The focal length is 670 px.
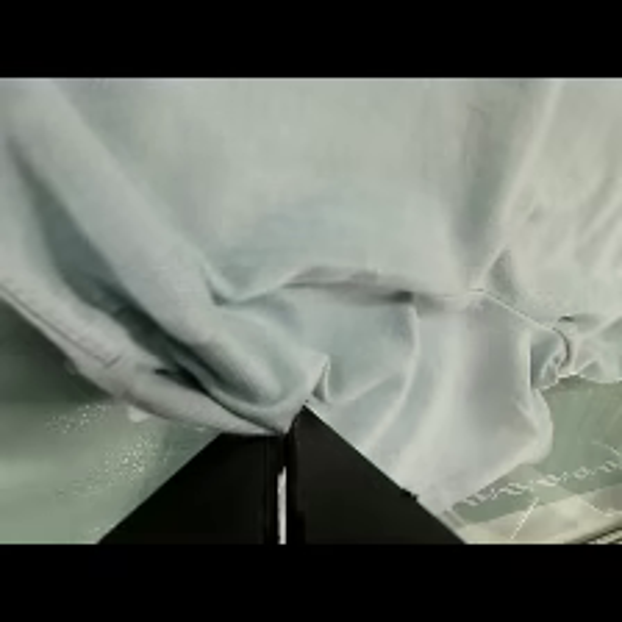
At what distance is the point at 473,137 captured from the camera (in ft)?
0.577

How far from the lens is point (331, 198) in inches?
6.42

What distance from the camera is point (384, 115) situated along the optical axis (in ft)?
0.521

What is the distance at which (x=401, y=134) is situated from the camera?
16.5cm

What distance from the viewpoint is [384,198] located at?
0.566ft

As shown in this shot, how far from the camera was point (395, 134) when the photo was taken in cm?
16.4

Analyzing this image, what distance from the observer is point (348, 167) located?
6.39 inches

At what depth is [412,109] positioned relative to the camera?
0.533 feet

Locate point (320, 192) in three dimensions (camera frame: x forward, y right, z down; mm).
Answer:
(161, 7, -31)

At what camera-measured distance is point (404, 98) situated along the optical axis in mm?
159
